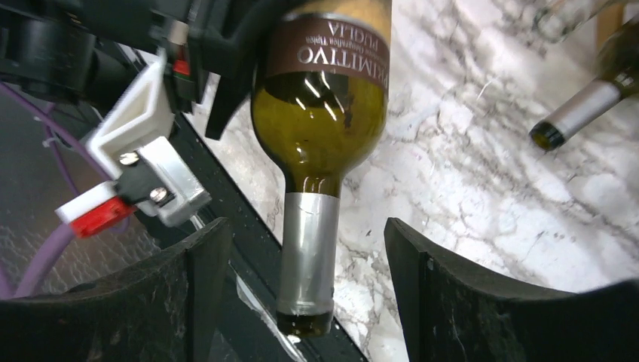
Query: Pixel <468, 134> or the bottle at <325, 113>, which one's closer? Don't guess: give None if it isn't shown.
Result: bottle at <325, 113>
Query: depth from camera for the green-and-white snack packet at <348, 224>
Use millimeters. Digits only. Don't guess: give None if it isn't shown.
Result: None
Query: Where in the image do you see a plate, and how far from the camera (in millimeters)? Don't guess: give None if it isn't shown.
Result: None
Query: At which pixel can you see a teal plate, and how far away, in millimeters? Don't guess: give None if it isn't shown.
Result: None
